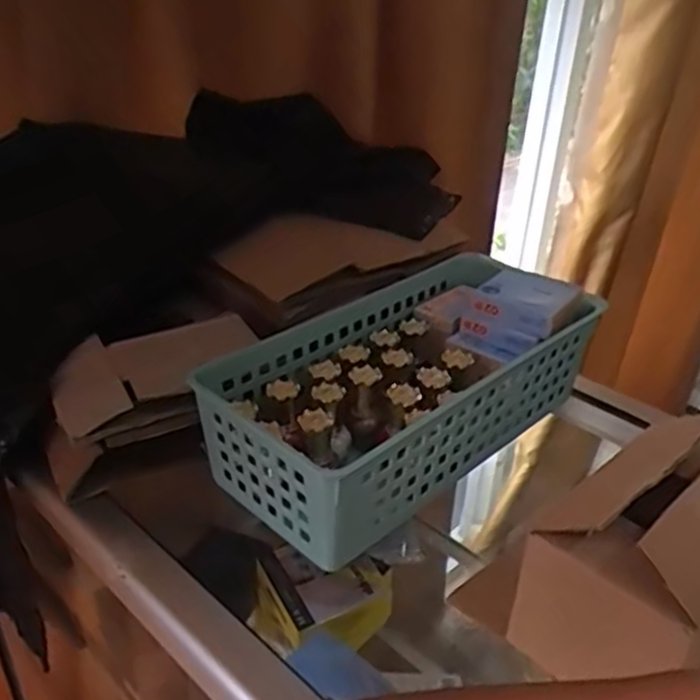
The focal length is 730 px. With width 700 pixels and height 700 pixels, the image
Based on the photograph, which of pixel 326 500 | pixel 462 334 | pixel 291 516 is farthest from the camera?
pixel 462 334

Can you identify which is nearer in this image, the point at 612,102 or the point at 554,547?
the point at 554,547

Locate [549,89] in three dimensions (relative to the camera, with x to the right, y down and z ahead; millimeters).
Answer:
(343, -447, 1251)

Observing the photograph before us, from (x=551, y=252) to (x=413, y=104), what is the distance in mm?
574

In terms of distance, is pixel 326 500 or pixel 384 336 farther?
pixel 384 336

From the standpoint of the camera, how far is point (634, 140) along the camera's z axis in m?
1.10

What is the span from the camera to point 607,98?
107.9 cm

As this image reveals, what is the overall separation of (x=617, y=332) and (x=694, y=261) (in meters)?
0.26

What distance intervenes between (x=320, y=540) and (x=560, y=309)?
0.24m

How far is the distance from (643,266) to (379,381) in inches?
37.02

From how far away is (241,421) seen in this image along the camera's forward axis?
438mm

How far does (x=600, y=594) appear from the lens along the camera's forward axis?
33.1 centimetres

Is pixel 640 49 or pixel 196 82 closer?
pixel 196 82

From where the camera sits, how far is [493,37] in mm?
784

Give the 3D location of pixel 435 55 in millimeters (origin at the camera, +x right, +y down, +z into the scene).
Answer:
(90, -307, 761)

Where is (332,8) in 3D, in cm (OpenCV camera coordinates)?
(-1.8, -34.2, 73.2)

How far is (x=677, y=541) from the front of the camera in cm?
31.8

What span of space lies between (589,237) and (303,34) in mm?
659

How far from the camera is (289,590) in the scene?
23.85 inches

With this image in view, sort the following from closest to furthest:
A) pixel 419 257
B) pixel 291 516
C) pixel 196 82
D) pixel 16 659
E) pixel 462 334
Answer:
pixel 291 516 < pixel 462 334 < pixel 419 257 < pixel 196 82 < pixel 16 659

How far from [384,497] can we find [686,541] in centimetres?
17.2

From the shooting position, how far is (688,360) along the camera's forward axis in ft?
5.42

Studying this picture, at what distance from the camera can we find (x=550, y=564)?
0.35 meters
